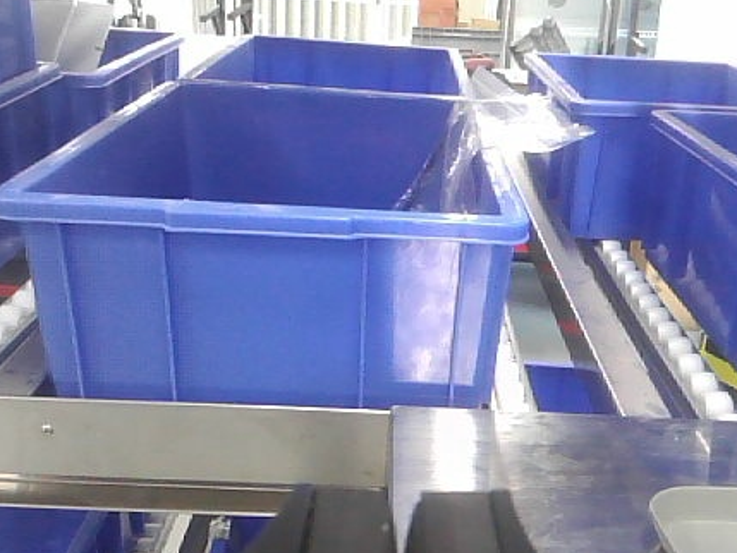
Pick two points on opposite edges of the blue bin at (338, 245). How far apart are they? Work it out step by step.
Real span ~ 31.9 cm
Endpoints: (26, 235), (511, 252)
Span in pixels = sqrt((511 - 26)**2 + (252 - 235)**2) = 485 px
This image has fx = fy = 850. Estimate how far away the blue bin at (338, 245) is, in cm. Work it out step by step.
Distance = focal length * real span / span in pixels = 850 * 31.9 / 485 = 55.9 cm
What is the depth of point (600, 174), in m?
1.02
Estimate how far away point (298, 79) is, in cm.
138.2
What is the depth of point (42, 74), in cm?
91.7
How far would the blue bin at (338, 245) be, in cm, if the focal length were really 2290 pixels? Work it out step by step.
Distance = focal length * real span / span in pixels = 2290 * 31.9 / 485 = 150.6 cm
